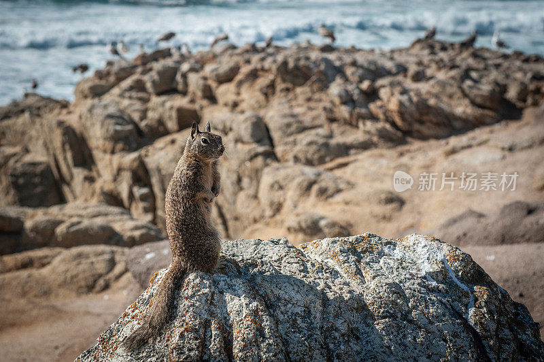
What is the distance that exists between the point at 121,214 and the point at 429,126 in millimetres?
10488

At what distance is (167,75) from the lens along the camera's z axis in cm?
1691

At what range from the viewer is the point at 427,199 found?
10.3m

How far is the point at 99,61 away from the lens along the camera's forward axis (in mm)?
30375

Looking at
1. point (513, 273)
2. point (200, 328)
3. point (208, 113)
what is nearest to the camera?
point (200, 328)

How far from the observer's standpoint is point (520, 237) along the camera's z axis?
702 cm

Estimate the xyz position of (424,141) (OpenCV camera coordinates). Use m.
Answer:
(5.28, -1.38, 12.82)

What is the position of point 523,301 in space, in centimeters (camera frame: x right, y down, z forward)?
(355, 169, 523)

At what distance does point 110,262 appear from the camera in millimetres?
7957

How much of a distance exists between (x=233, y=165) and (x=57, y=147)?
8696mm

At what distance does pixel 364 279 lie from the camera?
332cm

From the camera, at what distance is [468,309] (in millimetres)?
3123

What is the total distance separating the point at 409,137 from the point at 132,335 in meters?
12.1

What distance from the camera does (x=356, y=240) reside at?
3689 millimetres

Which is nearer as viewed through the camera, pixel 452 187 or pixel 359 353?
pixel 359 353

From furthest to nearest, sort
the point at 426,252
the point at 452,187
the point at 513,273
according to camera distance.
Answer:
the point at 452,187 > the point at 513,273 > the point at 426,252

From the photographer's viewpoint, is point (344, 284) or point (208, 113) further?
point (208, 113)

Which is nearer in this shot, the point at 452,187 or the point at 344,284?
the point at 344,284

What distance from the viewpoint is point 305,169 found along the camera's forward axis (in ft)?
37.6

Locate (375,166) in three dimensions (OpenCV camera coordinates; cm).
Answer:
(329, -46, 1176)

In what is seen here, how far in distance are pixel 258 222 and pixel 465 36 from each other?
33.6 m

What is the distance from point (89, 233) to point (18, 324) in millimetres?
2676

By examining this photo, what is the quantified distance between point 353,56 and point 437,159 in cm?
717
